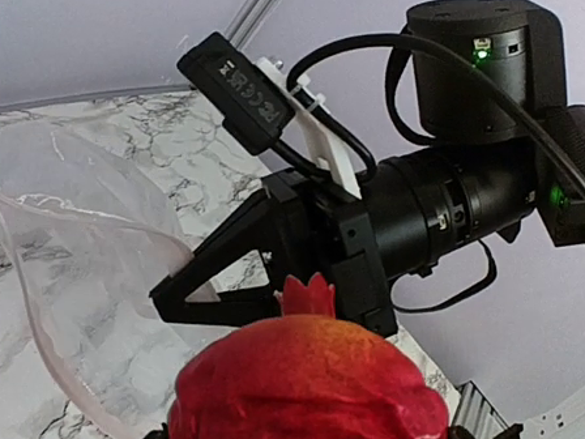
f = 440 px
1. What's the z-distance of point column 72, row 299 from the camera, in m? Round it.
0.38 m
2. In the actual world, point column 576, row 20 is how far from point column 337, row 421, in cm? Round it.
63 cm
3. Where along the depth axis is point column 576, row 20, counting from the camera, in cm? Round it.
47 cm
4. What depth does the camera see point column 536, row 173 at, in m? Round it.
0.20 m
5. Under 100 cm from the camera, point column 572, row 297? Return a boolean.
true
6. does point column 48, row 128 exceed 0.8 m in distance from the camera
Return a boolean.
false
